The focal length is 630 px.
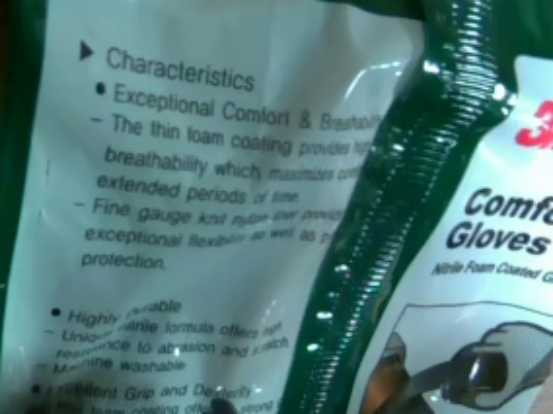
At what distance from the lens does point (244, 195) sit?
0.09m

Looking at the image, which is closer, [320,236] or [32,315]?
[32,315]

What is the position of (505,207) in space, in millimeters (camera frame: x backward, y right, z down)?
(-128, 41, 0)

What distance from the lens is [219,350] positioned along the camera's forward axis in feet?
0.33

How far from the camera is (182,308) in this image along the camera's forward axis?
0.306ft

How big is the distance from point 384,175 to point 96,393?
5.9 cm

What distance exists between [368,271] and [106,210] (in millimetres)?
54

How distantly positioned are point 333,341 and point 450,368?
0.116ft

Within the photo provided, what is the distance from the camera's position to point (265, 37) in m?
0.09

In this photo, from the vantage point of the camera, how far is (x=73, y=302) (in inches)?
3.27

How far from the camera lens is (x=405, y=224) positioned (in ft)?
0.39

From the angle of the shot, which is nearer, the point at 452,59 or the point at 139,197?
the point at 139,197

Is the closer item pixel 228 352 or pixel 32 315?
pixel 32 315

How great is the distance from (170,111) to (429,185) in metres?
0.06

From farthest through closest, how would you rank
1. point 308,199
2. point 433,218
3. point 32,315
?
point 433,218 > point 308,199 > point 32,315

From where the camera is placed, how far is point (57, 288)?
8.1 centimetres

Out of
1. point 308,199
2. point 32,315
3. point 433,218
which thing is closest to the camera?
point 32,315

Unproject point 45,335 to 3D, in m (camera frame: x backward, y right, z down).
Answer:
(-0.083, -0.032, 0.018)

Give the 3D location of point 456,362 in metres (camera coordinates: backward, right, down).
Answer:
(-0.142, 0.037, 0.033)

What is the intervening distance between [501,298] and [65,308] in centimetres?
9.4

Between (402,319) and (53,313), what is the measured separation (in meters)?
0.07

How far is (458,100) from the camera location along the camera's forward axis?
11.3 centimetres

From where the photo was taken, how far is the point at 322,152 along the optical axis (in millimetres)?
99
